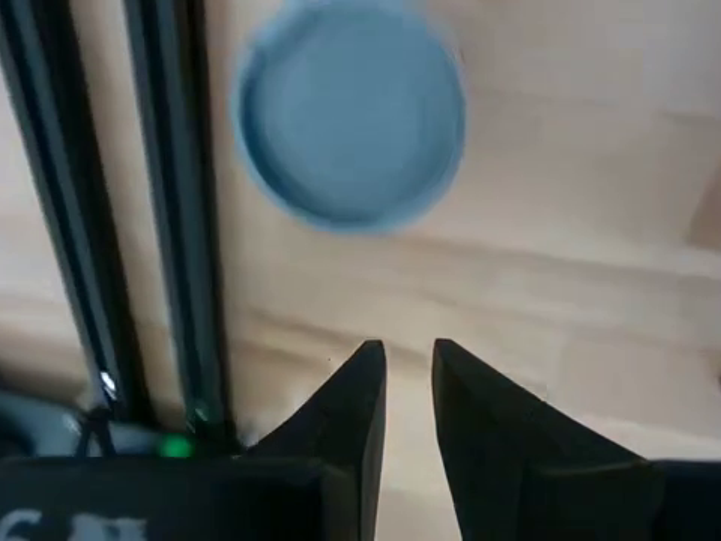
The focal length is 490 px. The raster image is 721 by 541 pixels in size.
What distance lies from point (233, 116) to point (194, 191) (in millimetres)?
73

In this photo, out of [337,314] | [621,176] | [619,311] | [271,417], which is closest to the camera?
[621,176]

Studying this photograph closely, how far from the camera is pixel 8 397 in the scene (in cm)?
28.8

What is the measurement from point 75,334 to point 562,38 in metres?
0.276

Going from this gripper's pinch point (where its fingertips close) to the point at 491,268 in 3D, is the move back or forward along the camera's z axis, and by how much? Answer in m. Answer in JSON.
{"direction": "forward", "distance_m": 0.098}

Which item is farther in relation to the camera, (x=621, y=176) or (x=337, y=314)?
(x=337, y=314)

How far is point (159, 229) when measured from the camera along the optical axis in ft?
0.685

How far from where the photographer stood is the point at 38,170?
203 mm

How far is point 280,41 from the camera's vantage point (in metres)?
0.122

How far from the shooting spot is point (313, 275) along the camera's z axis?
227 mm

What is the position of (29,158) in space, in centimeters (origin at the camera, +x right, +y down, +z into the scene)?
(-13.8, -4.7, 20.1)

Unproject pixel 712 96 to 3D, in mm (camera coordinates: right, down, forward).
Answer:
(116, -57, 159)

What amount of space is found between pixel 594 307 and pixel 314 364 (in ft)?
0.451

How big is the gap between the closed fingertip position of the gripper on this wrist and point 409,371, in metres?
0.141

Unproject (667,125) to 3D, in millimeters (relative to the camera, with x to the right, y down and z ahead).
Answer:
(105, -50, 166)

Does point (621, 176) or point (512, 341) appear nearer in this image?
point (621, 176)

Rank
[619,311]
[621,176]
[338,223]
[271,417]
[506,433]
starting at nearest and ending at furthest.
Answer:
[506,433]
[338,223]
[621,176]
[619,311]
[271,417]

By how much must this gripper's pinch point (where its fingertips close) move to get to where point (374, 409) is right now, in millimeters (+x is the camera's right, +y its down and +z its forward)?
(-8, 1, -36)

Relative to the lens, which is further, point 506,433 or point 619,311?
point 619,311

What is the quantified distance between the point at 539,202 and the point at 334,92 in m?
0.099

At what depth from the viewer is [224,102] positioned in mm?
193

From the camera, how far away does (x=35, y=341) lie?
28.4cm

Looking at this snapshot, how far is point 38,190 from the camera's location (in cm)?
20.8

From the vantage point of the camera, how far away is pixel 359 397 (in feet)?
0.247

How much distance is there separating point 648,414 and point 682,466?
232mm

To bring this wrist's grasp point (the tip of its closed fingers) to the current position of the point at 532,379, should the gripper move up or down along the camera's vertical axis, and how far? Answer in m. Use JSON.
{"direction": "down", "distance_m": 0.032}

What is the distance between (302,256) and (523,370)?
118 mm
